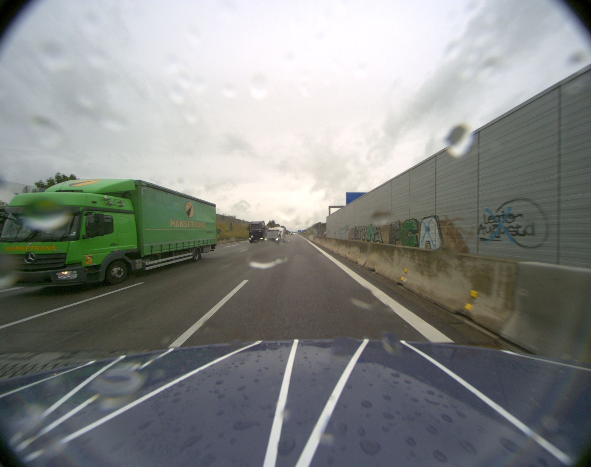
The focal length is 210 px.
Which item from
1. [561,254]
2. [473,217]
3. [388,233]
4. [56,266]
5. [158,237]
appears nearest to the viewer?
[561,254]

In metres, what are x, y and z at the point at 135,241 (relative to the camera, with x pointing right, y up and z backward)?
(-5.97, -0.22, -7.69)

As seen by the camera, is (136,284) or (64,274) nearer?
(64,274)

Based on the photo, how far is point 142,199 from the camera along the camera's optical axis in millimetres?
7880

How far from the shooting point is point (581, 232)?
4141 millimetres

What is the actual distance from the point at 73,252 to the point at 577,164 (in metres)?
12.2

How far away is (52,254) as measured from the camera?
18.5 feet

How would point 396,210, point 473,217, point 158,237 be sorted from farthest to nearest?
1. point 396,210
2. point 158,237
3. point 473,217

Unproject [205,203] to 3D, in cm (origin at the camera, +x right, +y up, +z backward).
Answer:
(-585, 206, -1327)

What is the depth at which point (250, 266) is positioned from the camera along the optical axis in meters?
10.5

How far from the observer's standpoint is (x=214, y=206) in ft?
48.4

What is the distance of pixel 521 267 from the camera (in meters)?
5.28

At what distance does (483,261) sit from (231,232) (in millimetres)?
51002

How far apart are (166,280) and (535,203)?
11385mm

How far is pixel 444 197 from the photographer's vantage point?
798cm

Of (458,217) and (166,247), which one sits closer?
(458,217)

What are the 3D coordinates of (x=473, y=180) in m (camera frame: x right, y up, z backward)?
(5.73, 1.81, -6.74)

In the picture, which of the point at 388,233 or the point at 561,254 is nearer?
the point at 561,254

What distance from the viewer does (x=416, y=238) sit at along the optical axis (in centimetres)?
1006

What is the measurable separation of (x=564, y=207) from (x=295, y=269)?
782cm

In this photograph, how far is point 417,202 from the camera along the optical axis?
990cm

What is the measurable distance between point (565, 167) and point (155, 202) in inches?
483

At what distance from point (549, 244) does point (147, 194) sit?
12128 mm
